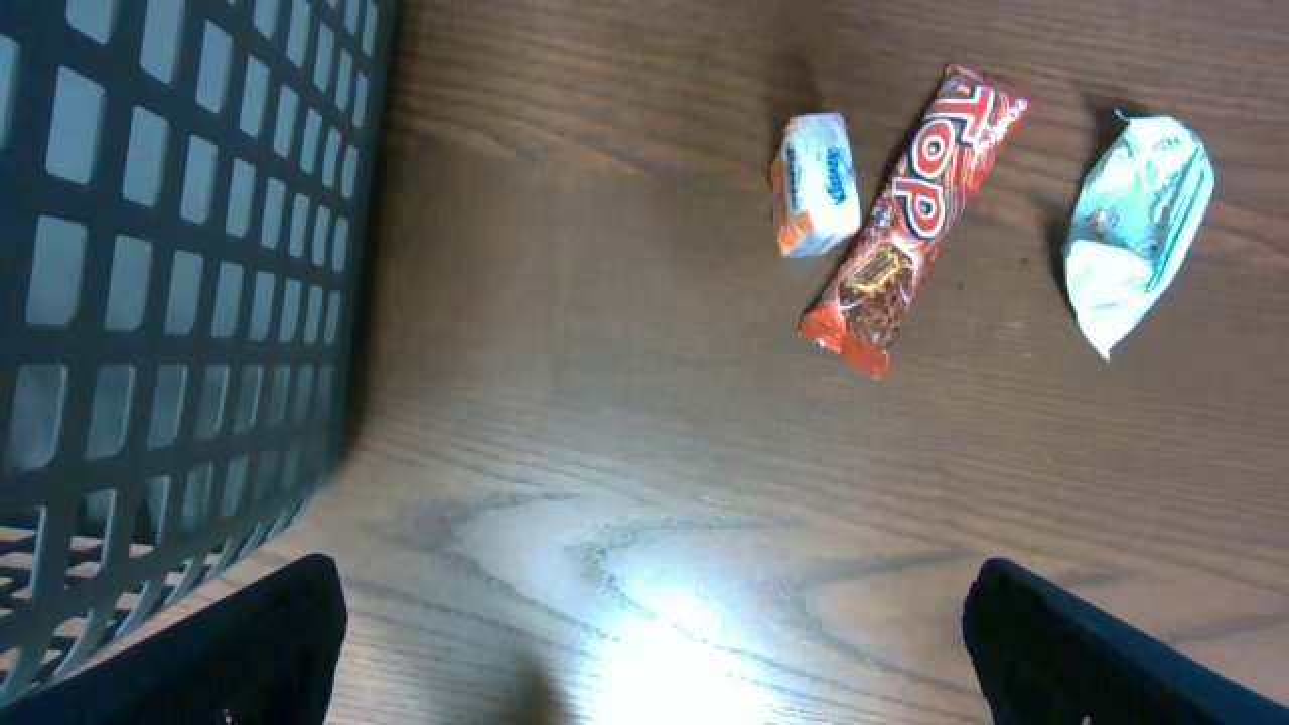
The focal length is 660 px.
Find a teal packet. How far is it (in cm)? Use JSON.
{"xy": [1149, 184], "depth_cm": 31.7}
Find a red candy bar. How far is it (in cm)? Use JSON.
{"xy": [852, 321], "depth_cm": 34.0}
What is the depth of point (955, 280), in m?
0.359
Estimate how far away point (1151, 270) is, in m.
0.307
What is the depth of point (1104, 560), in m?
0.353
